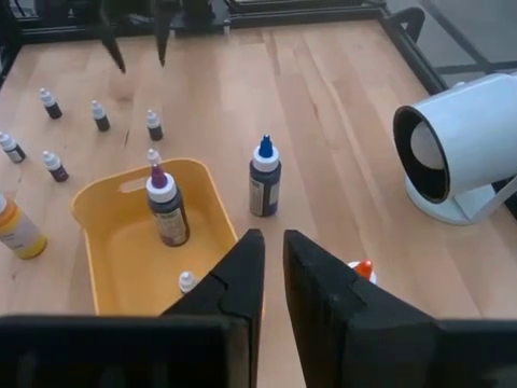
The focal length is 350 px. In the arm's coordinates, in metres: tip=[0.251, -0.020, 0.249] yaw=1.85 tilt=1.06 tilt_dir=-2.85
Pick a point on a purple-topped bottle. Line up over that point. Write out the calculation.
Purple-topped bottle: pixel (165, 197)
Spot straight below the gripper: below the picture
Error right in the picture: about -0.085 m
Error up in the picture: about 0.158 m
Picture right, in the arm's axes = (cos(yaw), sin(yaw)) = (cos(1.85), sin(1.85)) = (-0.276, 0.961)
Picture up, in the arm's axes = (-sin(yaw), cos(yaw)) = (-0.961, -0.276)
Move = error right * picture right + error up * picture up = -0.085 * (-0.276, 0.961) + 0.158 * (-0.961, -0.276) = (-0.128, -0.125) m
New position = tip + move = (0.251, -0.020) + (-0.128, -0.125) = (0.123, -0.145) m
Length of the move = sqrt((-0.128)^2 + (-0.125)^2) = 0.179 m
Lined up before moving (within 0.02 m)? 0.179 >= 0.02, so no
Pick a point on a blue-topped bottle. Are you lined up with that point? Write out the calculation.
Blue-topped bottle: pixel (265, 165)
Spot straight below the gripper: below the picture
Error right in the picture: about 0.013 m
Error up in the picture: about 0.198 m
Picture right, in the arm's axes = (cos(yaw), sin(yaw)) = (cos(1.85), sin(1.85)) = (-0.276, 0.961)
Picture up, in the arm's axes = (-sin(yaw), cos(yaw)) = (-0.961, -0.276)
Move = error right * picture right + error up * picture up = 0.013 * (-0.276, 0.961) + 0.198 * (-0.961, -0.276) = (-0.194, -0.042) m
New position = tip + move = (0.251, -0.020) + (-0.194, -0.042) = (0.057, -0.062) m
Length of the move = sqrt((-0.194)^2 + (-0.042)^2) = 0.198 m
Lined up (within 0.02 m)? 0.198 >= 0.02, so no
